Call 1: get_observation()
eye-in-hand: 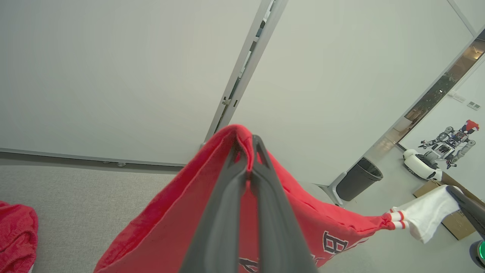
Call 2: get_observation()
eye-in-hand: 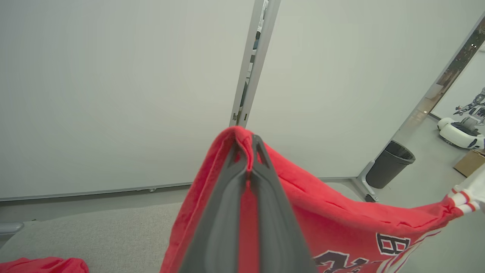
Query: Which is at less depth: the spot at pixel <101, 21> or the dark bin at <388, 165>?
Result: The spot at pixel <101, 21> is closest.
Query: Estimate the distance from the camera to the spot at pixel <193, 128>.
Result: Estimated at 77.9 centimetres.
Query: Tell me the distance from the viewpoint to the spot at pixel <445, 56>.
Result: Approximately 90.4 centimetres.
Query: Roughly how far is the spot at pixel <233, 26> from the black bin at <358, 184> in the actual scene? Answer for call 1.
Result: Around 138.1 centimetres.
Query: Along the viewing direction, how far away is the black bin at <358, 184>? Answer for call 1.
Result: It's about 136.5 centimetres away.
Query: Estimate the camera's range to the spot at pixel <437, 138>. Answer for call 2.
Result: Around 273.6 centimetres.
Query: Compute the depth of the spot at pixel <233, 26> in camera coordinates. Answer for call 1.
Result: It's about 63.3 centimetres away.
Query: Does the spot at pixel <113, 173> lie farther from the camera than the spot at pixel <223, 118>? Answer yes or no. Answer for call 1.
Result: No
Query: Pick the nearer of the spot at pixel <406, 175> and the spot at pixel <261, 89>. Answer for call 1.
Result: The spot at pixel <261, 89> is the nearer one.
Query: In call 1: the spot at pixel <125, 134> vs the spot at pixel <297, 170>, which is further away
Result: My answer is the spot at pixel <297, 170>.
